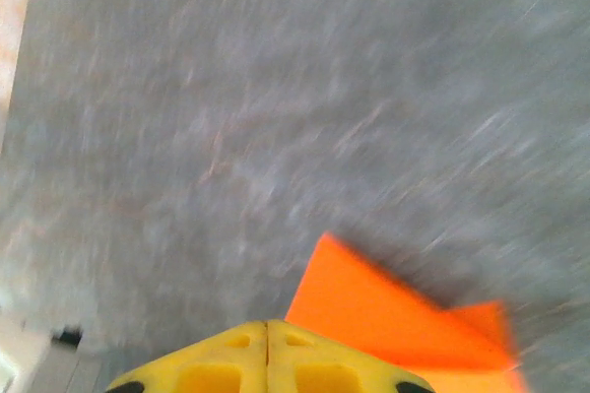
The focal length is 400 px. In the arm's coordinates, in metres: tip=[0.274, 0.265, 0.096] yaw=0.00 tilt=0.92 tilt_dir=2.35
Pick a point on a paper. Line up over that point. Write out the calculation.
Paper: at (387, 316)
Going straight down, the gripper lands at: (387, 312)
Gap right in the picture ≈ 0.000 m
Gap up in the picture ≈ -0.001 m
Picture right, in the arm's axes = (cos(yaw), sin(yaw)) = (cos(0.00), sin(0.00)) = (1.000, 0.000)
Picture up, in the arm's axes = (-sin(yaw), cos(yaw)) = (0.000, 1.000)
Move = gap right × picture right + gap up × picture up = 0.000 × (1.000, 0.000) + (-0.001) × (0.000, 1.000) = (0.000, -0.001) m
Goal = tip + move = (0.274, 0.265) + (0.000, -0.001) = (0.274, 0.264) m
Distance to move = √(0.000² + (-0.001)²) = 0.001 m
Lined up to begin with (within 0.02 m)? 0.001 < 0.02, so yes
